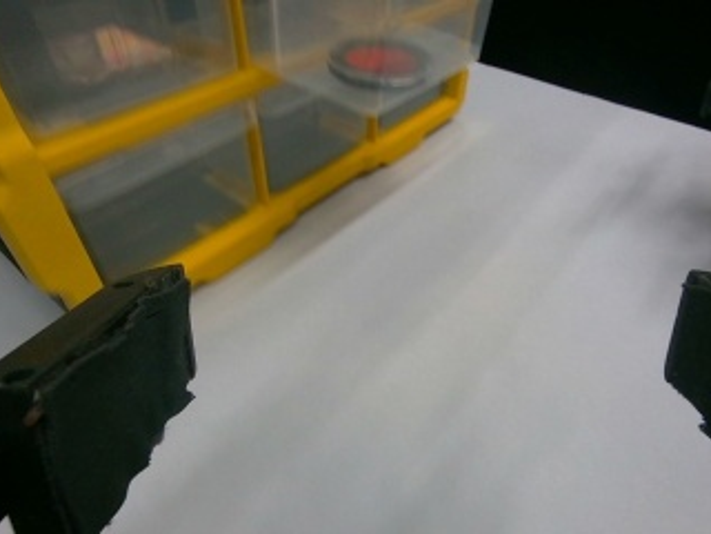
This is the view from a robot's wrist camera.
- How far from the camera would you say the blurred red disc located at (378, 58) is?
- 233 millimetres from the camera.
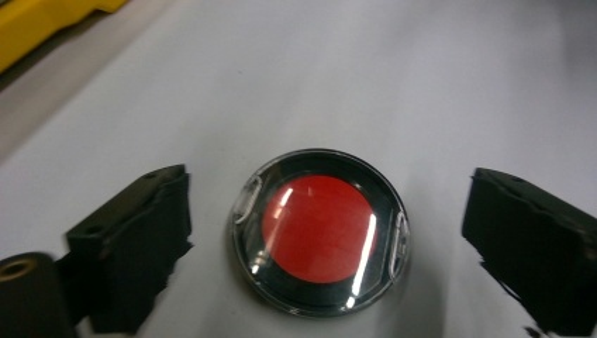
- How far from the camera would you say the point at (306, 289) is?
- 94 millimetres from the camera.
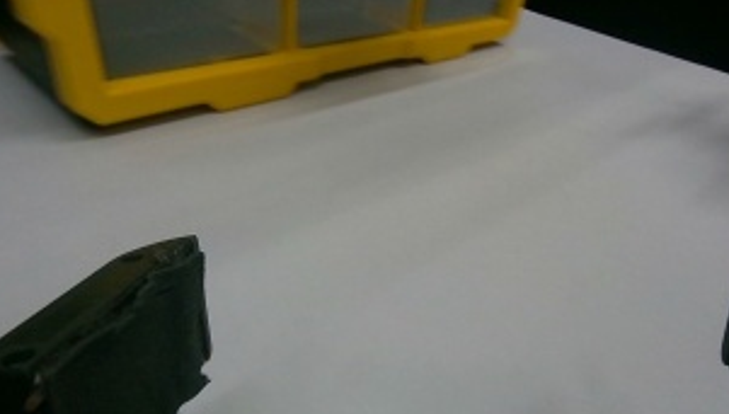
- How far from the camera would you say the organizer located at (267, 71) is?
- 335 millimetres from the camera.
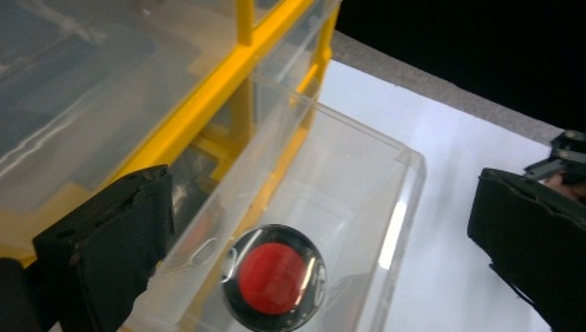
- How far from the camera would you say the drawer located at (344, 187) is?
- 186 millimetres from the camera.
